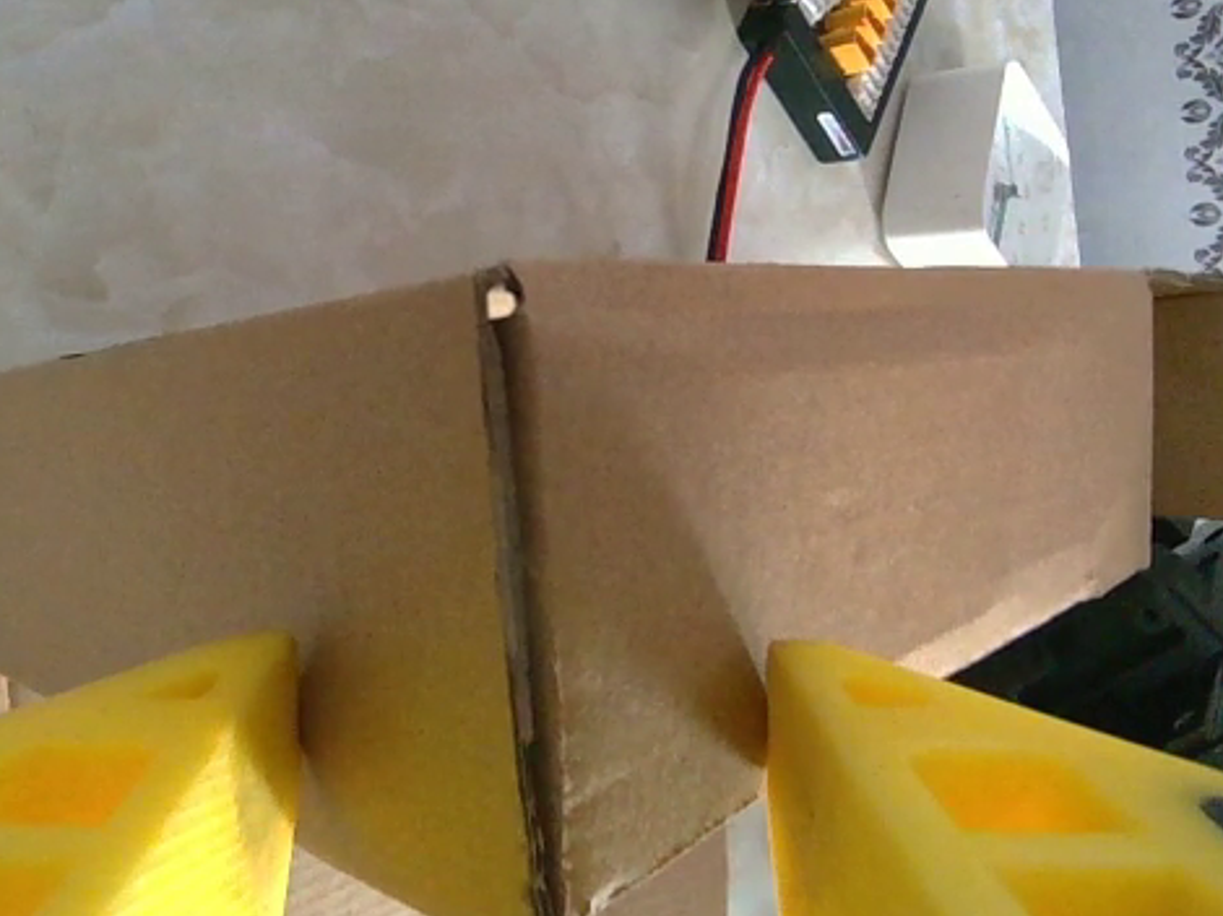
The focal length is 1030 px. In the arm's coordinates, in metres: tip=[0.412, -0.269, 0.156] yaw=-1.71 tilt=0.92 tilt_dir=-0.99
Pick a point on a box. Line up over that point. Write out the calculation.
Box: pixel (748, 438)
Going straight down, the gripper lands at: (530, 689)
Offset right in the picture ~ 0.013 m
Offset up in the picture ~ 0.023 m
Picture right, in the arm's axes = (cos(yaw), sin(yaw)) = (cos(-1.71), sin(-1.71)) = (-0.139, -0.990)
Picture up, in the arm's axes = (-sin(yaw), cos(yaw)) = (0.990, -0.139)
Move = offset right * picture right + offset up * picture up = 0.013 * (-0.139, -0.990) + 0.023 * (0.990, -0.139) = (0.021, -0.016) m
Target = tip + move = (0.412, -0.269) + (0.021, -0.016) = (0.433, -0.285) m
Distance to move = sqrt(0.021**2 + (-0.016)**2) = 0.026 m
Lined up already (within 0.02 m)? 0.026 >= 0.02, so no
